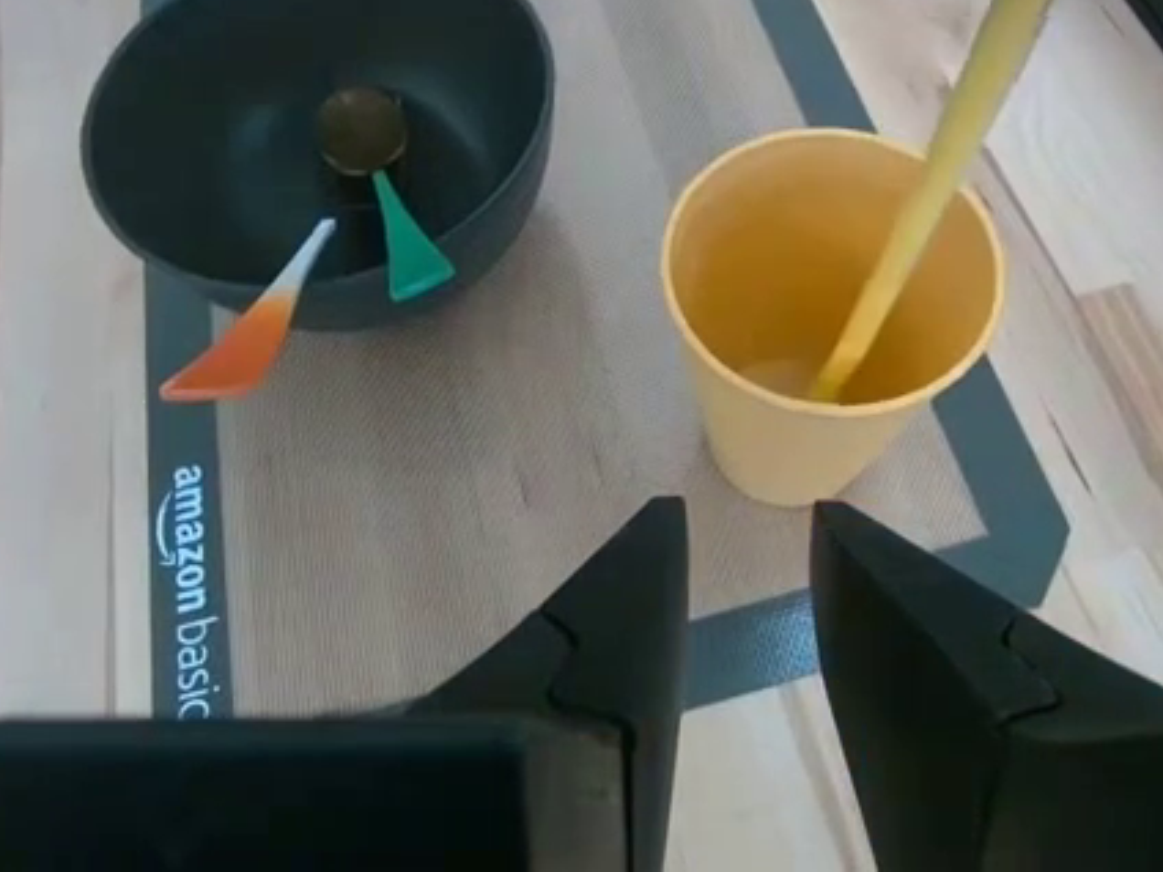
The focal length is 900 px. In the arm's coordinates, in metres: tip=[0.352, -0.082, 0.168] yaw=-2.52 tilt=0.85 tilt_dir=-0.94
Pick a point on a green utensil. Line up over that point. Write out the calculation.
Green utensil: at (410, 245)
Going straight down, the gripper lands at: (715, 727)
Offset right in the picture ≈ -0.083 m
Offset up in the picture ≈ 0.113 m
Picture right, in the arm's axes = (cos(yaw), sin(yaw)) = (cos(-2.52), sin(-2.52)) = (-0.813, -0.582)
Picture up, in the arm's axes = (-sin(yaw), cos(yaw)) = (0.582, -0.813)
Move = offset right × picture right + offset up × picture up = -0.083 × (-0.813, -0.582) + 0.113 × (0.582, -0.813) = (0.133, -0.044) m
New position = tip + move = (0.352, -0.082) + (0.133, -0.044) = (0.485, -0.126) m
Distance to move = √(0.133² + (-0.044)²) = 0.140 m
Already lined up (within 0.02 m)? 0.140 ≥ 0.02, so no
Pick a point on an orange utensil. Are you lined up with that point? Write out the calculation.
Orange utensil: at (245, 341)
Going straight down, the gripper lands at: (715, 727)
Offset right in the picture ≈ -0.114 m
Offset up in the picture ≈ 0.076 m
Picture right, in the arm's axes = (cos(yaw), sin(yaw)) = (cos(-2.52), sin(-2.52)) = (-0.813, -0.582)
Picture up, in the arm's axes = (-sin(yaw), cos(yaw)) = (0.582, -0.813)
Move = offset right × picture right + offset up × picture up = -0.114 × (-0.813, -0.582) + 0.076 × (0.582, -0.813) = (0.137, 0.005) m
New position = tip + move = (0.352, -0.082) + (0.137, 0.005) = (0.489, -0.077) m
Distance to move = √(0.137² + 0.005²) = 0.137 m
Lined up (within 0.02 m)? 0.137 ≥ 0.02, so no
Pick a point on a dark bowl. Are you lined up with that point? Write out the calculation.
Dark bowl: at (314, 116)
Going straight down, the gripper lands at: (715, 727)
Offset right in the picture ≈ -0.147 m
Offset up in the picture ≈ 0.212 m
Picture right, in the arm's axes = (cos(yaw), sin(yaw)) = (cos(-2.52), sin(-2.52)) = (-0.813, -0.582)
Picture up, in the arm's axes = (-sin(yaw), cos(yaw)) = (0.582, -0.813)
Move = offset right × picture right + offset up × picture up = -0.147 × (-0.813, -0.582) + 0.212 × (0.582, -0.813) = (0.243, -0.087) m
New position = tip + move = (0.352, -0.082) + (0.243, -0.087) = (0.595, -0.169) m
Distance to move = √(0.243² + (-0.087)²) = 0.258 m
Lined up (within 0.02 m)? 0.258 ≥ 0.02, so no
